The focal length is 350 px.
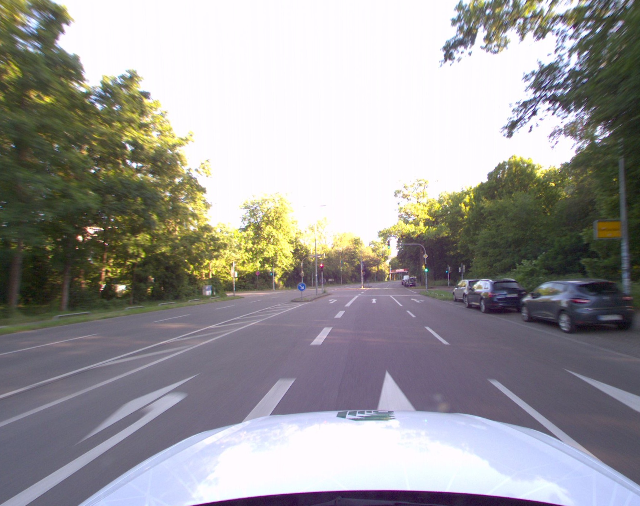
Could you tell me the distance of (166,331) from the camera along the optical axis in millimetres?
11658

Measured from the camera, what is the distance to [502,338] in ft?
27.0

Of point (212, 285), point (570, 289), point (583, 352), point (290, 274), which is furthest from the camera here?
point (290, 274)

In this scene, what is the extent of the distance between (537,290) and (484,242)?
72.1ft

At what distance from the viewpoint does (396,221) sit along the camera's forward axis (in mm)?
51524

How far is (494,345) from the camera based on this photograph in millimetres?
7481

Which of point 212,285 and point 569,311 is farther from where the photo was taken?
point 212,285

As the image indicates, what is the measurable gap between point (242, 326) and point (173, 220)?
74.0 feet

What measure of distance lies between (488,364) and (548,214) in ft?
111

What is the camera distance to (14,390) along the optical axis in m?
5.52

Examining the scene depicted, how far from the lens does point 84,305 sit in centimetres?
2293

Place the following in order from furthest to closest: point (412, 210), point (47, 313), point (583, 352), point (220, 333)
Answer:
point (412, 210) > point (47, 313) > point (220, 333) > point (583, 352)

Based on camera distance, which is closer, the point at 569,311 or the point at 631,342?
the point at 631,342

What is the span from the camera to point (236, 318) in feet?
48.4

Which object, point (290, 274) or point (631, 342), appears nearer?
point (631, 342)

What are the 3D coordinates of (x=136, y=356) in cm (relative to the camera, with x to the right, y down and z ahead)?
(-379, 217, 769)

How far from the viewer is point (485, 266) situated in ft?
97.4

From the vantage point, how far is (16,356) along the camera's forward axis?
8.30 metres

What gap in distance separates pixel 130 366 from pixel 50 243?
11457mm

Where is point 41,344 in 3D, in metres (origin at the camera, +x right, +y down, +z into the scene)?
(-7.18, 2.39, 9.91)

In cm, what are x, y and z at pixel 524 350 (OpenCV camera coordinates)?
(432, 203, 682)

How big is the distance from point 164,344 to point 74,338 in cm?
350

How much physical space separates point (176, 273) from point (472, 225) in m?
32.3
